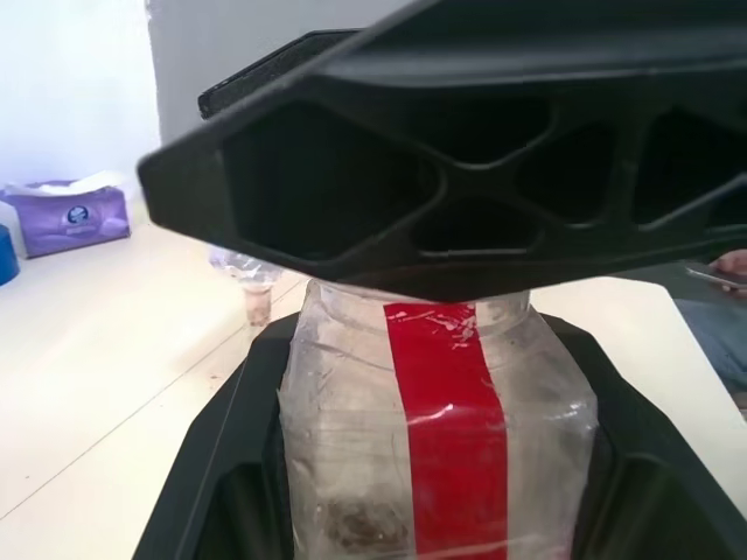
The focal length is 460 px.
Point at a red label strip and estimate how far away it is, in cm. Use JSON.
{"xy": [449, 399], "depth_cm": 5.8}
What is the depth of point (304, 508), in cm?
6.2
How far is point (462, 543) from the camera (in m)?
0.06
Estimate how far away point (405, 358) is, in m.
0.06
